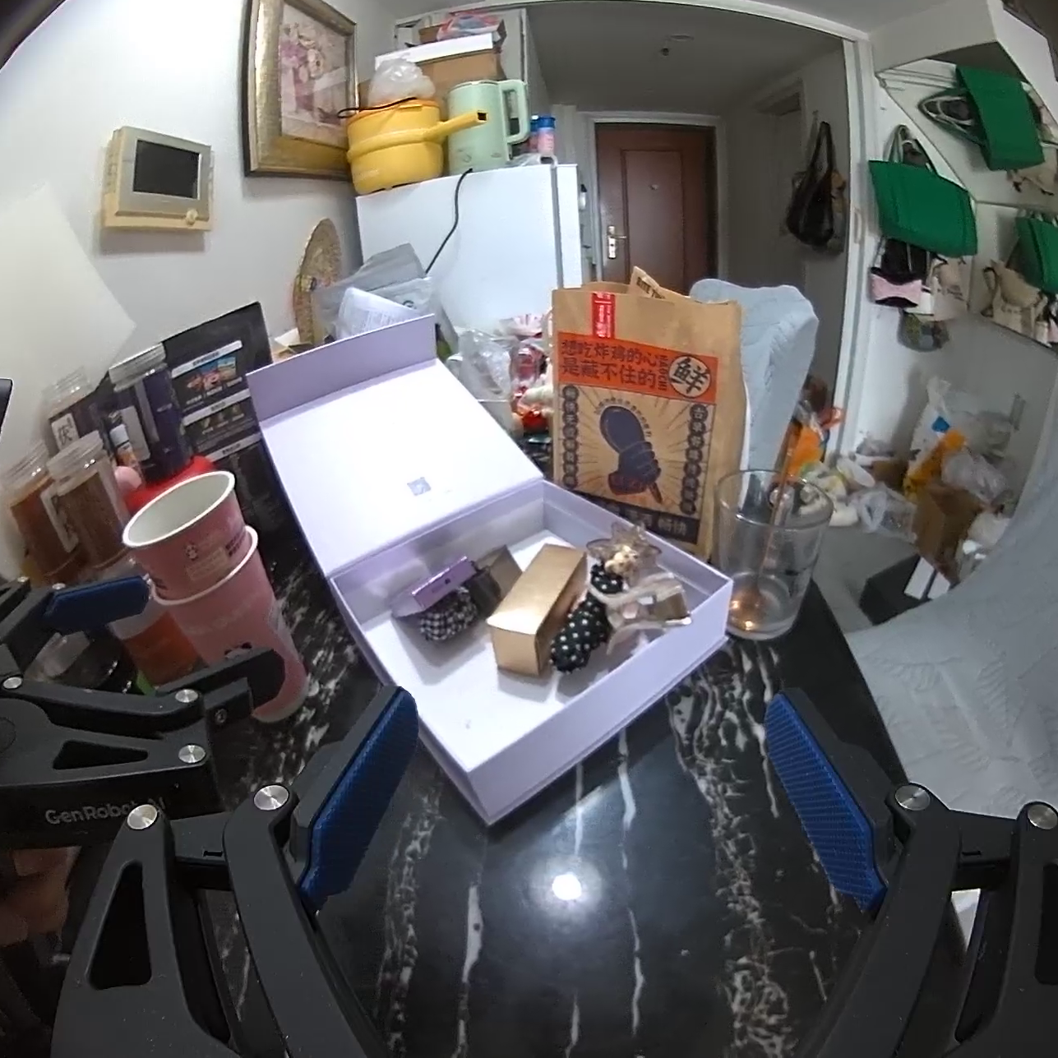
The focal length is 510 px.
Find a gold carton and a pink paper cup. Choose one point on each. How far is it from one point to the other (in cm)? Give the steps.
Gold carton: pixel (531, 614), depth ≈ 33.9 cm
Pink paper cup: pixel (239, 611), depth ≈ 26.0 cm
Difference across the image ≈ 18.0 cm
Depth difference = 33.9 − 26.0 = 7.9 cm
Distance = √(difference across the image² + depth difference²) = √(18.0² + 7.9²) = 19.7 cm
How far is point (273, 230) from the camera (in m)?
0.684
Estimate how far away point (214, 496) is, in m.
0.271
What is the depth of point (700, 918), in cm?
20.8
